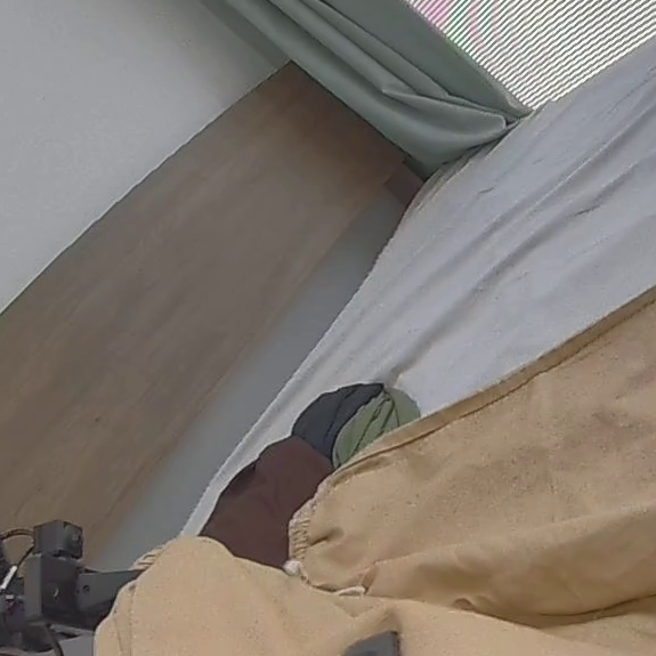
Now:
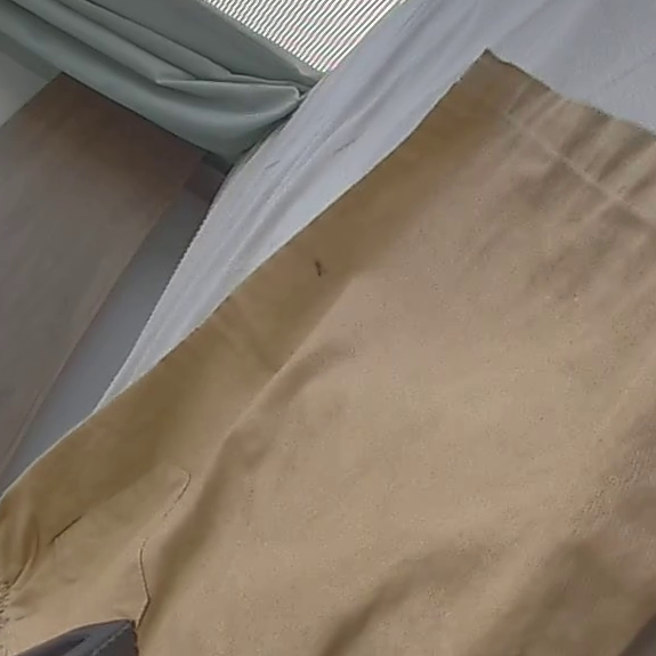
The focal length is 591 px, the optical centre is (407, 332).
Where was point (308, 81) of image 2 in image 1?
[515, 113]
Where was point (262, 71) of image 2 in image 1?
[474, 95]
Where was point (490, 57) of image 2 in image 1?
out of view
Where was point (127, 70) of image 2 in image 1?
[356, 74]
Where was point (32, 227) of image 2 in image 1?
[255, 199]
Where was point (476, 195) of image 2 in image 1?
out of view
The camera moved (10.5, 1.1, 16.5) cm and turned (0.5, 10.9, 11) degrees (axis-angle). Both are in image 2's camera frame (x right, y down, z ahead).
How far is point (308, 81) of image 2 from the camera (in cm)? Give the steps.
Match in image 1: (515, 113)
Lens distortion: too large to triangulate
Depth ~ 117.2 cm
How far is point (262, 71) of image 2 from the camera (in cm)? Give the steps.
Match in image 1: (474, 95)
Lens distortion: too large to triangulate
Depth ~ 115.2 cm
